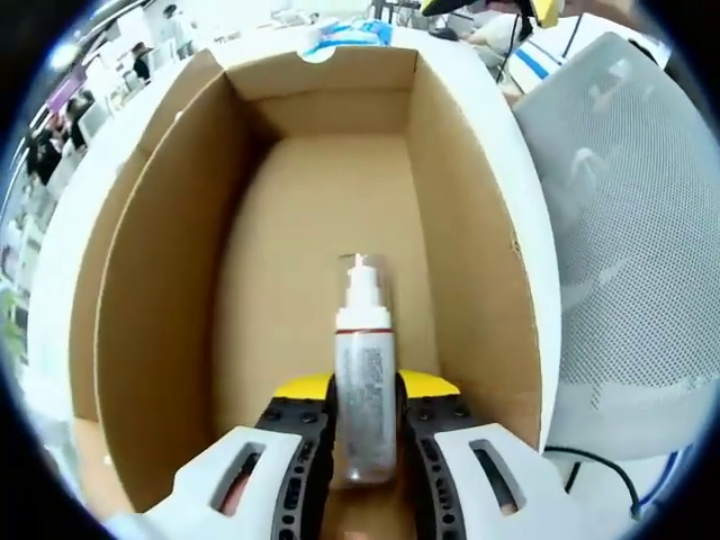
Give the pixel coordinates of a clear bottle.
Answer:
(363,338)

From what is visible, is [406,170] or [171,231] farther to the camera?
[406,170]

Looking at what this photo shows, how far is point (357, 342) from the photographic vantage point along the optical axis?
0.105 metres

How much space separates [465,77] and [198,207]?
16.90 inches

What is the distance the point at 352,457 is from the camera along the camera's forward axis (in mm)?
86

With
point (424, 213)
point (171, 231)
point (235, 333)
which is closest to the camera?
point (171, 231)

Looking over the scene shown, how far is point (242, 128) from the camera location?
15.8 centimetres

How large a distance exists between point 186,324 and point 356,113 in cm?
20.3

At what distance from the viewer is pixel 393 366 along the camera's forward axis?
106mm

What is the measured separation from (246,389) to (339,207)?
0.137m

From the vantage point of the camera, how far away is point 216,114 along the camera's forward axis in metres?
0.120

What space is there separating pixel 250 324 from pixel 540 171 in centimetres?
32.7

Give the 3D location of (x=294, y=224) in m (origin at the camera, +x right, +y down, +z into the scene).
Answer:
(-0.052, -0.031, 0.159)

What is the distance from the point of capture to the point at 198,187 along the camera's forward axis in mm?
120

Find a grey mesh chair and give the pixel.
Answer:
(630, 248)

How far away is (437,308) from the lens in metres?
0.134

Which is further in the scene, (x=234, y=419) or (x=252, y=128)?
(x=252, y=128)

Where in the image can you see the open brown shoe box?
(146, 281)

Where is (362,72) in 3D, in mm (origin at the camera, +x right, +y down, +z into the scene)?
(-4, -147, 134)

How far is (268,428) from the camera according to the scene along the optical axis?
2.39 inches
